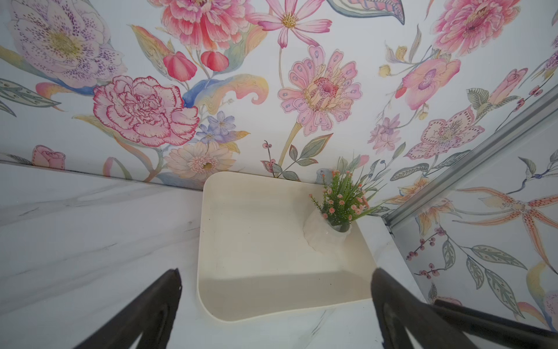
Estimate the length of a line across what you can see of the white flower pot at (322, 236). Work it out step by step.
True span: about 9.4 cm
Opposite edges: (304, 223), (342, 243)
Span in the image = sqrt((342 - 304)^2 + (243 - 223)^2) = 43 px
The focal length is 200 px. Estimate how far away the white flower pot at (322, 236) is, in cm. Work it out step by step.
Distance from the camera = focal length * true span / span in the image = 200 * 9.4 / 43 = 43.7 cm
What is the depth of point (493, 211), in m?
0.478
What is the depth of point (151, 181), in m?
0.435
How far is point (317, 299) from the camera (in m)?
0.392
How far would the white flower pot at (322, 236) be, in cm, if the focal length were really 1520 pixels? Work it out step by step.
Distance from the camera = focal length * true span / span in the image = 1520 * 9.4 / 43 = 332.3 cm
